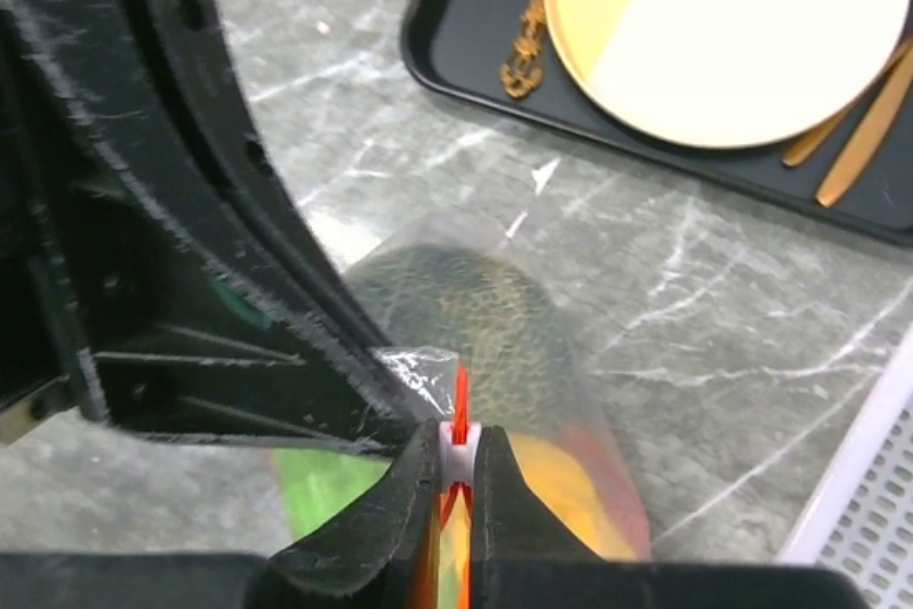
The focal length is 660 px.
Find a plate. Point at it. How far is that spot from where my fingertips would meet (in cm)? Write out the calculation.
Where the fingertips would meet: at (460, 441), depth ≈ 14.9 cm
Plate: at (701, 55), depth ≈ 38.4 cm
Ahead = object depth - fingertip depth = 38.4 - 14.9 = 23.5 cm
Right of the fingertips ≈ 13.4 cm
Down from the fingertips ≈ -19.9 cm
Distance = √(ahead² + right² + down²) = √(23.5² + 13.4² + (-19.9)²) = 33.6 cm
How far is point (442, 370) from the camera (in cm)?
16.1
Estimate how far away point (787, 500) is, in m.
0.362
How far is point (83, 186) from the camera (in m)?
0.131
